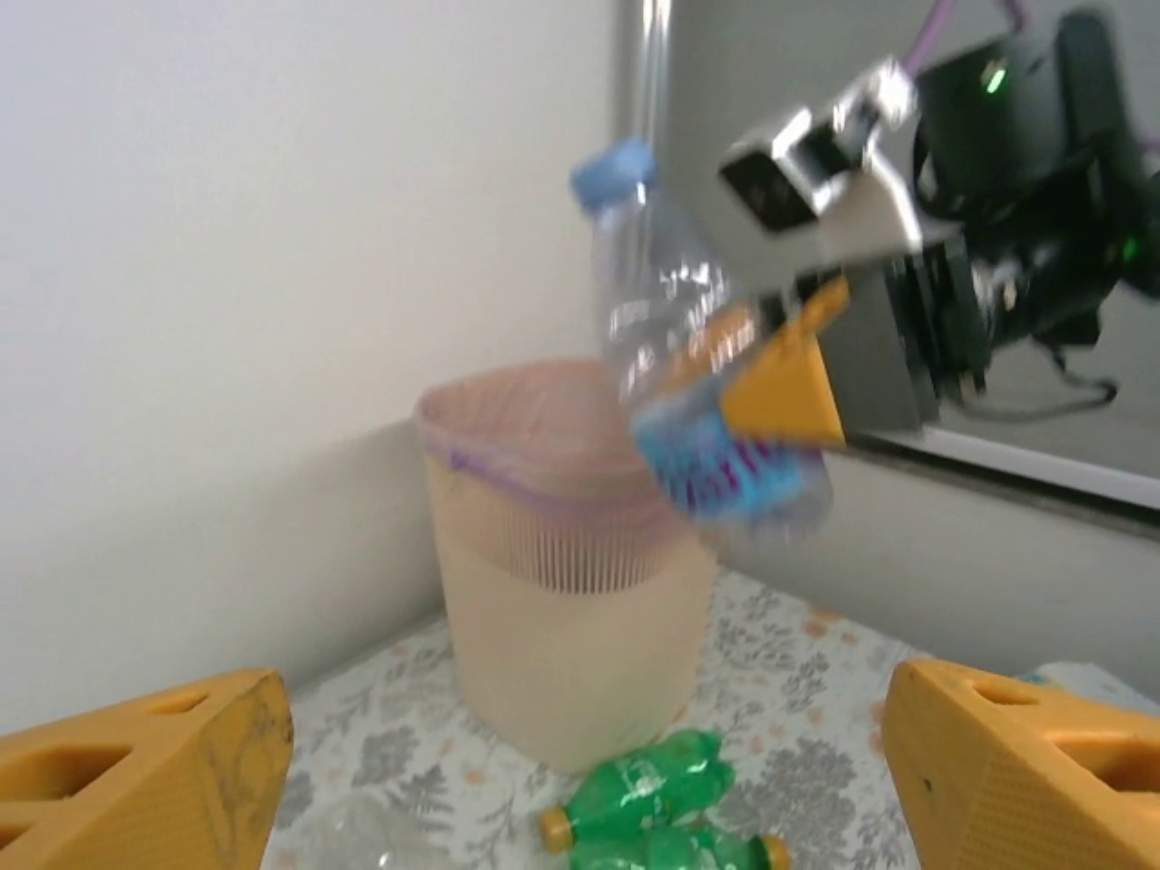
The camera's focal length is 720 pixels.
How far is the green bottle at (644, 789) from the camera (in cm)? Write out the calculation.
Real size: about 15.3 cm
Edge pixels: (540, 833), (719, 758)
Size in pixels = sqrt((719 - 540)^2 + (833 - 758)^2) = 194 px
Distance = focal length * real size / size in pixels = 720 * 15.3 / 194 = 56.8 cm
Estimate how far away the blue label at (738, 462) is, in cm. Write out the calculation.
Real size: about 5.5 cm
Edge pixels: (654, 473), (798, 455)
Size in pixels = sqrt((798 - 654)^2 + (473 - 455)^2) = 145 px
Distance = focal length * real size / size in pixels = 720 * 5.5 / 145 = 27.3 cm
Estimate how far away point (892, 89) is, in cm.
26.8
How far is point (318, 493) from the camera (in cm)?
72.6
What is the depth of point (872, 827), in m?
0.570
